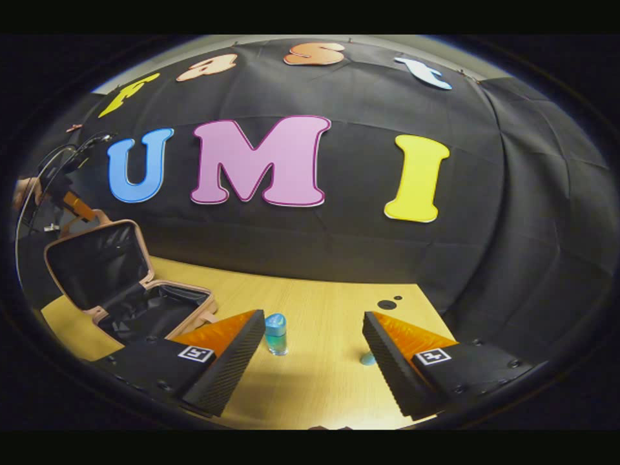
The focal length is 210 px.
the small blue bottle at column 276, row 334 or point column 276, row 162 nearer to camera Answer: The small blue bottle at column 276, row 334 is nearer.
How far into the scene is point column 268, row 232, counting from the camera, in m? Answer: The camera is 0.563m from point column 268, row 232.
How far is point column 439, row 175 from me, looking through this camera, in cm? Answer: 47.6cm, roughly.
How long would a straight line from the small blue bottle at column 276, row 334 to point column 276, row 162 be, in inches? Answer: 17.1in or so.
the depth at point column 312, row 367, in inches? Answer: Maybe 11.9in.
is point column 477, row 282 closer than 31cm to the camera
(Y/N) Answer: N
